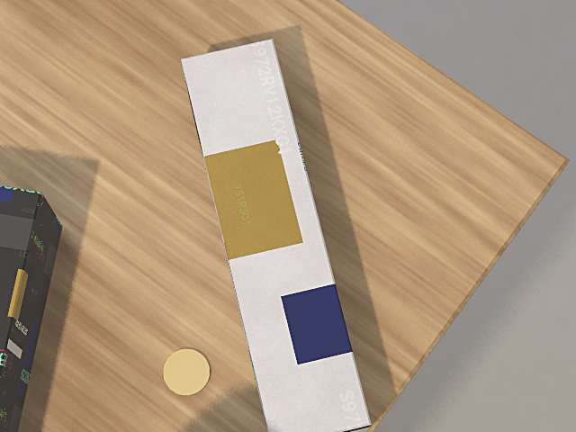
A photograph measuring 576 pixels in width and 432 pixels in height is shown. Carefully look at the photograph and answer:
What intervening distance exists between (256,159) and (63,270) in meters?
0.108

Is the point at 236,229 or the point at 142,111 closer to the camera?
the point at 236,229

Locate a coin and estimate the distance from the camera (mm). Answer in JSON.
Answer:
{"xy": [186, 372], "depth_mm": 628}

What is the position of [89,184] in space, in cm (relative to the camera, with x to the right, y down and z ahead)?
(-9.5, -1.5, 65.3)

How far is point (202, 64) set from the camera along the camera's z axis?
0.629 metres

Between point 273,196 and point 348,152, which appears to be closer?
point 273,196

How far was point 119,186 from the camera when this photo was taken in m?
0.653

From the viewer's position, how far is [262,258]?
605 millimetres

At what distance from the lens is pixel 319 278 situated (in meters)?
0.603

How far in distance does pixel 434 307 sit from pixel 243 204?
10.4 cm

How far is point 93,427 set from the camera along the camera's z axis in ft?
2.045

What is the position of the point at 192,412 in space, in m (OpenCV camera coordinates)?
(-0.044, 0.090, 0.625)

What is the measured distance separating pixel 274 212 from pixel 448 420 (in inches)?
33.35

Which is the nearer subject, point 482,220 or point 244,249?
point 244,249

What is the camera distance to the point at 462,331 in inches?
56.54

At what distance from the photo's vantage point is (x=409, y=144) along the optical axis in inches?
25.95

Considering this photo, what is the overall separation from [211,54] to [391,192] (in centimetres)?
10.9

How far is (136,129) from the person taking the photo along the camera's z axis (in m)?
0.660
